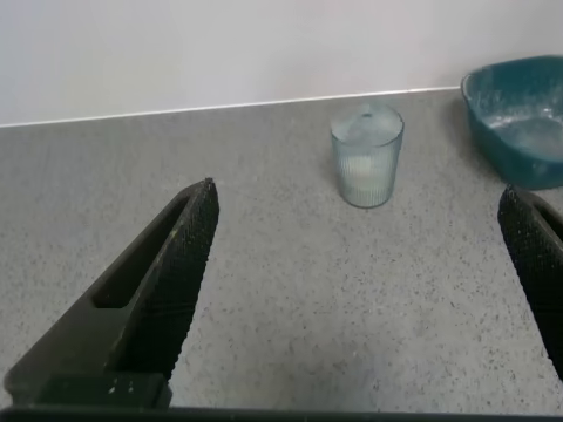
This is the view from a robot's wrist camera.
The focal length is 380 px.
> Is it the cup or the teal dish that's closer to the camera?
The cup.
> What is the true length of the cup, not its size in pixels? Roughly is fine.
0.13 m.
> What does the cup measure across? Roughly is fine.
0.07 m.
